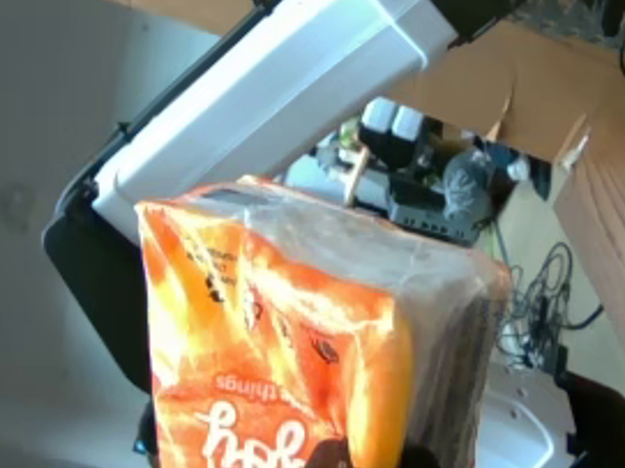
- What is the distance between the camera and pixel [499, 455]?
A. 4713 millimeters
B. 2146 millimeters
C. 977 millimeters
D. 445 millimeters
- D. 445 millimeters
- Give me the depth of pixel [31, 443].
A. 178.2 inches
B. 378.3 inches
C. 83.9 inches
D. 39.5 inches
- A. 178.2 inches
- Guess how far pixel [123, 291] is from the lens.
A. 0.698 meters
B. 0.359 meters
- B. 0.359 meters
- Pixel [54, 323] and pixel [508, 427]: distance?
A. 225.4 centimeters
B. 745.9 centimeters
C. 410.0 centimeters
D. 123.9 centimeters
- C. 410.0 centimeters
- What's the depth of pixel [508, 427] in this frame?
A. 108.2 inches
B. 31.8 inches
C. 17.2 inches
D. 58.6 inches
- C. 17.2 inches
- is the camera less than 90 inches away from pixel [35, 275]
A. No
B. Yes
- A. No
